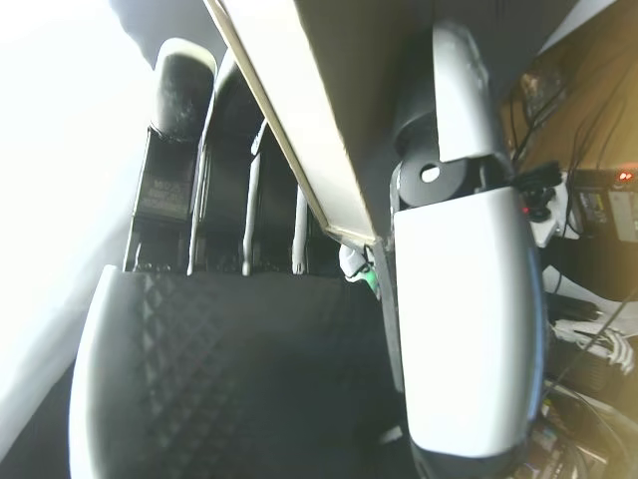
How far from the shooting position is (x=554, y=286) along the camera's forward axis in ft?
3.202

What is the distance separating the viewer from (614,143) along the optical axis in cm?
63.0

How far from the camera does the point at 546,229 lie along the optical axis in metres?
0.847

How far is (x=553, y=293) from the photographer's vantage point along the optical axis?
101.4cm
